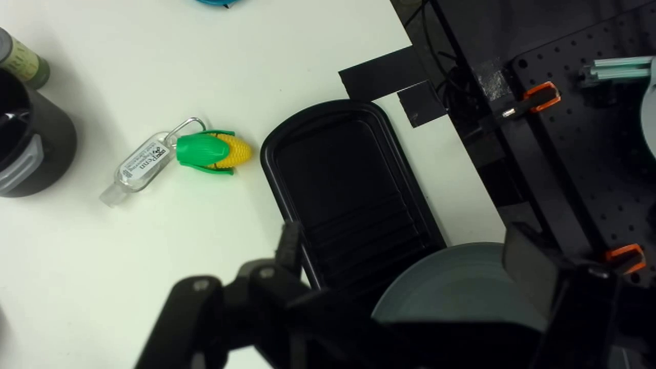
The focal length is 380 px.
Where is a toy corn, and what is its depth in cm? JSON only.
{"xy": [210, 151], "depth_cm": 38.6}
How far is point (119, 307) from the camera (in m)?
0.40
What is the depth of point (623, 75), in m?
0.43
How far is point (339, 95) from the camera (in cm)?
44.9
